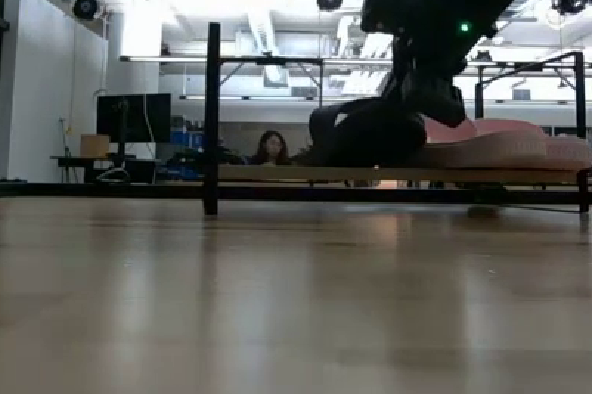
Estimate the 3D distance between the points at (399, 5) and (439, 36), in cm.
5.3
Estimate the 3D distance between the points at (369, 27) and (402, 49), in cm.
6.4
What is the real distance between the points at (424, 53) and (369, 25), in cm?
6.0
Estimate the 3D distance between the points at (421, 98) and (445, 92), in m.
0.02
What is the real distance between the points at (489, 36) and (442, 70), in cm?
5.2
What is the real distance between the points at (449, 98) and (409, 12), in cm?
8.3
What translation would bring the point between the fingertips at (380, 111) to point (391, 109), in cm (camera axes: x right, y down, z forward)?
1.0, -0.1, -1.4
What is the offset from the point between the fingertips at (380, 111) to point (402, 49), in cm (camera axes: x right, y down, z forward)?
1.6, -6.0, -4.0
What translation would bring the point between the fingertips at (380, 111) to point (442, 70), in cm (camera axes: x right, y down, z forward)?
4.7, -3.6, -6.7
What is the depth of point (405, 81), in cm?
40.1
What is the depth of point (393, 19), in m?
0.41
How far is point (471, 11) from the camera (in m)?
0.41
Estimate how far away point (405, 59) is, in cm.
48.6
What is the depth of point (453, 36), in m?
0.42
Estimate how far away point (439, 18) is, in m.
0.42
